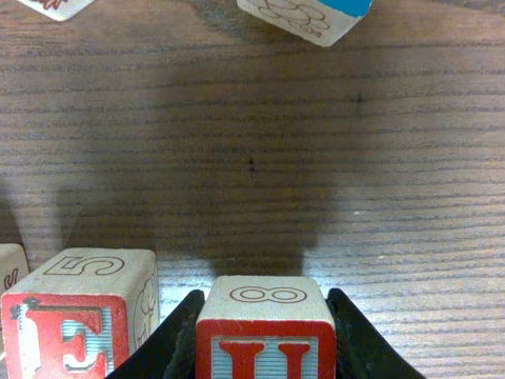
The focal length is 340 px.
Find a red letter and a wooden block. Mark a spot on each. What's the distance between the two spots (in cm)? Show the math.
Red letter: pixel (243, 351), depth ~ 7.2 cm
Wooden block: pixel (264, 324), depth ~ 7.2 cm
Offset across the image ~ 0.7 cm
Depth offset = 7.2 - 7.2 = 0.0 cm
Distance = sqrt(offset across the image**2 + depth offset**2) = sqrt(0.7**2 + 0.0**2) = 0.7 cm
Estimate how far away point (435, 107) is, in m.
0.105
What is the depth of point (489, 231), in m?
0.114
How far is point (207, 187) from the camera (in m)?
0.108
